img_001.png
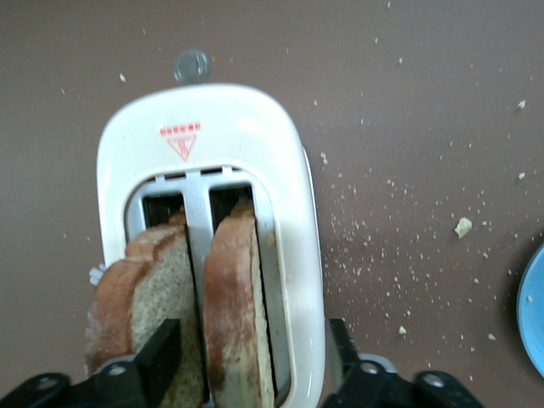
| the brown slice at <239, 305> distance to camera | 12.2 centimetres |
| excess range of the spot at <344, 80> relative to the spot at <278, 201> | 14.7 centimetres |
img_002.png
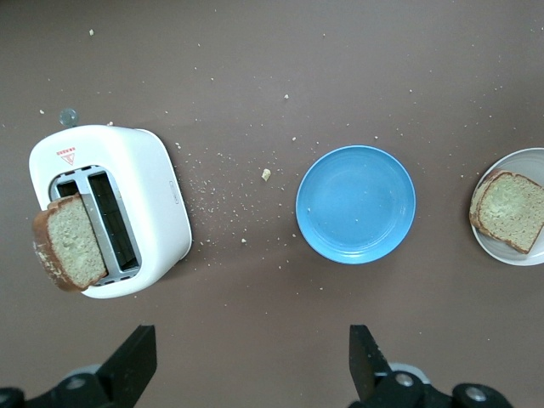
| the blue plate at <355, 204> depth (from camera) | 55.9 centimetres |
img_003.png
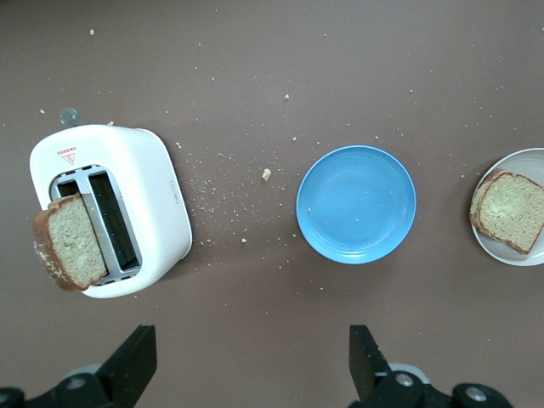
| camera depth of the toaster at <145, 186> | 42.5 centimetres |
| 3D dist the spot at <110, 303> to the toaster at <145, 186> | 29.9 centimetres |
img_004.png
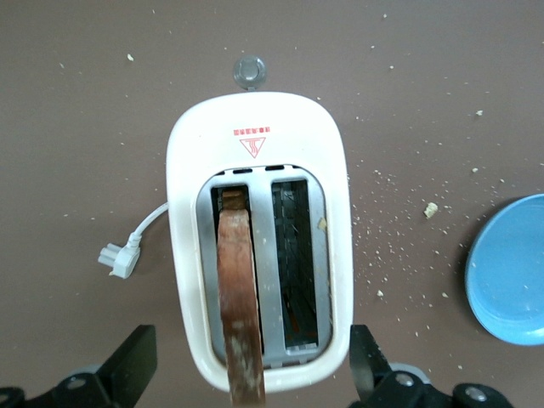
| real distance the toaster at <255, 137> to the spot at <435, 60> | 29.2 centimetres |
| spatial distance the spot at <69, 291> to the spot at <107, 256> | 7.2 centimetres |
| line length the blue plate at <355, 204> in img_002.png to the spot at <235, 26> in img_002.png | 34.9 centimetres |
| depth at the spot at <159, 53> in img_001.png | 34.9 centimetres |
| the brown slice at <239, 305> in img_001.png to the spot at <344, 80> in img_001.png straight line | 28.2 centimetres |
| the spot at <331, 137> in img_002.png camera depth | 54.8 centimetres |
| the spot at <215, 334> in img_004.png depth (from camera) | 23.7 centimetres |
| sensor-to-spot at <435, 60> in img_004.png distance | 38.5 centimetres |
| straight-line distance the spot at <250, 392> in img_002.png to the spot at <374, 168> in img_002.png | 47.3 centimetres |
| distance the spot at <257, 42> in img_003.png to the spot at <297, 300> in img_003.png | 44.4 centimetres |
